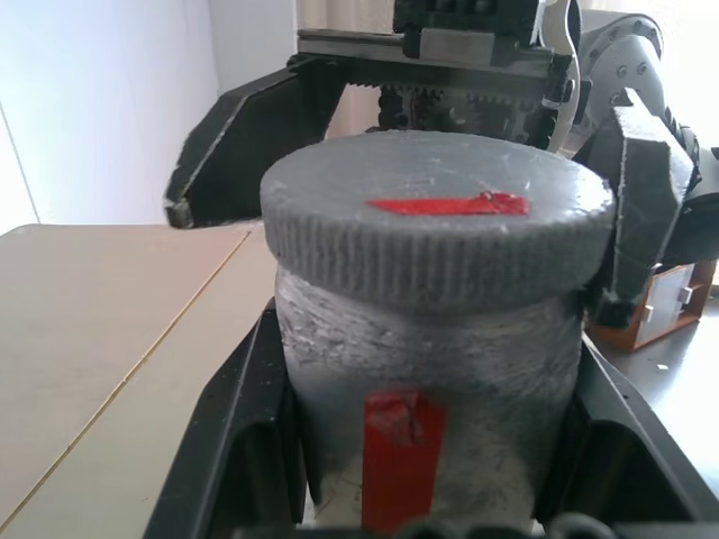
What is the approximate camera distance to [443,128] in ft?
0.382

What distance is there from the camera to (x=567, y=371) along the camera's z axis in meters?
0.060

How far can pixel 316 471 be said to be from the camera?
68 mm

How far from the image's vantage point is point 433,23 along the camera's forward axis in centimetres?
10.6

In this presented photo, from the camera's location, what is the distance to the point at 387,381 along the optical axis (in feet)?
0.183

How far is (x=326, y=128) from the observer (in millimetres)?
130

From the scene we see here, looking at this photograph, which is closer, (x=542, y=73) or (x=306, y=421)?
(x=306, y=421)

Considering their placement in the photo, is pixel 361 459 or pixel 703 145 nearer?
pixel 361 459

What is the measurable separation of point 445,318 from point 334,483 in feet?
0.106

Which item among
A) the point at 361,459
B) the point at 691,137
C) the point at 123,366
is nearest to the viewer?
the point at 361,459

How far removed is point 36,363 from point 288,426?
0.420m

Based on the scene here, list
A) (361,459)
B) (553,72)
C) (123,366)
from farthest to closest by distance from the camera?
(123,366)
(553,72)
(361,459)

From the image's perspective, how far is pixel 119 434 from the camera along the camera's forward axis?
0.983 ft

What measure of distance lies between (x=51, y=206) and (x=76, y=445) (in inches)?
27.43

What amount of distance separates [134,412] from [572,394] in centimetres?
33.2

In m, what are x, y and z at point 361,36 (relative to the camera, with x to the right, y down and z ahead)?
(0.000, -0.062, 0.115)

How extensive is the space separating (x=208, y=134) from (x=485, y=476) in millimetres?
71

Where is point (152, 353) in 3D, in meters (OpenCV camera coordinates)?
(-0.183, 0.072, 0.388)

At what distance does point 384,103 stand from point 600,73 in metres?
0.150

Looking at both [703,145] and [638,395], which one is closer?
[638,395]

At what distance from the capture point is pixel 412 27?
10.8 centimetres

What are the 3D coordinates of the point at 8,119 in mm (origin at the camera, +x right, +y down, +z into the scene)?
(-600, -260, 744)

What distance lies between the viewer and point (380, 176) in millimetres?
61
